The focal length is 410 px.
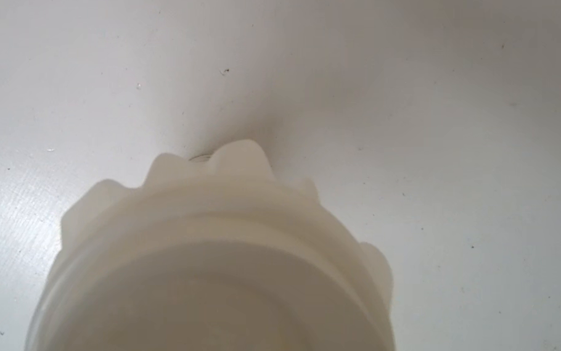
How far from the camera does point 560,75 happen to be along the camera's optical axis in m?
0.296

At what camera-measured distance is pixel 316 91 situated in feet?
0.875

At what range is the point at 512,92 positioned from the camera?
292 mm

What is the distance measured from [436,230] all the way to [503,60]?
0.344 feet

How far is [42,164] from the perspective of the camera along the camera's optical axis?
237 millimetres

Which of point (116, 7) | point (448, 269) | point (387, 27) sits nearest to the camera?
point (116, 7)

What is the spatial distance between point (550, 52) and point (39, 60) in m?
0.312

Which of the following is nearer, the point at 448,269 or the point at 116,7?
the point at 116,7

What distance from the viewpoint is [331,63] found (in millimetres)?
266

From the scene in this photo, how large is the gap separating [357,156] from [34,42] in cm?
21.0

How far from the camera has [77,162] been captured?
24.2cm

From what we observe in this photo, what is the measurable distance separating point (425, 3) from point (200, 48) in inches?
5.37

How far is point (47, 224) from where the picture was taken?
0.243 m

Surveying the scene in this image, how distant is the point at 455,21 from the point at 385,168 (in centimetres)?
9.1

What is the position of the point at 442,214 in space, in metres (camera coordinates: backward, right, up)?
(-0.295, 0.099, -0.023)

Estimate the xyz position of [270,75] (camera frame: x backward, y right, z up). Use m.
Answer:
(-0.259, -0.008, 0.057)

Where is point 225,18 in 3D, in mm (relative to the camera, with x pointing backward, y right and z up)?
(-249, -35, 88)

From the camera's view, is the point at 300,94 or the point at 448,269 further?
the point at 448,269

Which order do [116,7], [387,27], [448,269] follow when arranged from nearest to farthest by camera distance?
[116,7] → [387,27] → [448,269]

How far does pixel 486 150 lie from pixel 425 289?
0.091 meters

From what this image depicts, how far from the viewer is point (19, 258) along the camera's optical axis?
242 mm

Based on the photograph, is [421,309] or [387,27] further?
[421,309]

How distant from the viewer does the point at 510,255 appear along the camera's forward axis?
1.013 feet
